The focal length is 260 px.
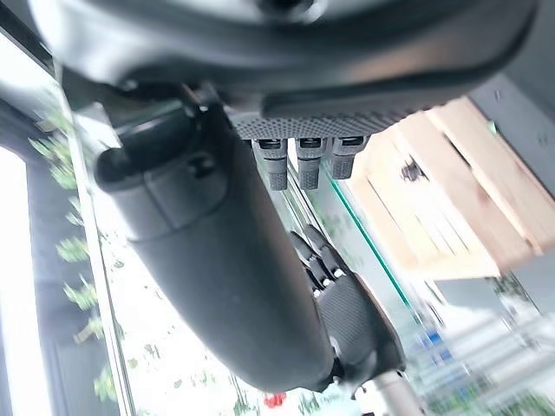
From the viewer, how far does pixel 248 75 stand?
0.049m

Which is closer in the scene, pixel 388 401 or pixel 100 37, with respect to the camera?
pixel 100 37

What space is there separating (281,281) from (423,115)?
487mm

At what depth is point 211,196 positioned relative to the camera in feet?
0.197

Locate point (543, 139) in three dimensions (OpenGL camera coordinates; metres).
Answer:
(0.368, 0.103, -0.352)

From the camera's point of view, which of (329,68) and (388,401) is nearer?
(329,68)

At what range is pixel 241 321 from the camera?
0.077 m

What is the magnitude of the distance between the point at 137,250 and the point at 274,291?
39 mm

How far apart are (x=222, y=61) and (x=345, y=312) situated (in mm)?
298

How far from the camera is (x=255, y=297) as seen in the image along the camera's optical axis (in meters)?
0.074

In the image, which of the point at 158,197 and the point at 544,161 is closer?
the point at 158,197

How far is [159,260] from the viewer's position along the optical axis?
0.065 metres

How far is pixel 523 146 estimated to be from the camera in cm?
38.2

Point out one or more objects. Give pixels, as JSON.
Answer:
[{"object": "empty crate", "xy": [451, 195]}]

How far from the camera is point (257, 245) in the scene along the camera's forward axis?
7.0 centimetres

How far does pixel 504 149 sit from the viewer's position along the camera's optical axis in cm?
40.9

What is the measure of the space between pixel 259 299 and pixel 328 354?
0.186ft

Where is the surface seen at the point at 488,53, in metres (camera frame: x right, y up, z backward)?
(0.038, 0.029, -0.046)
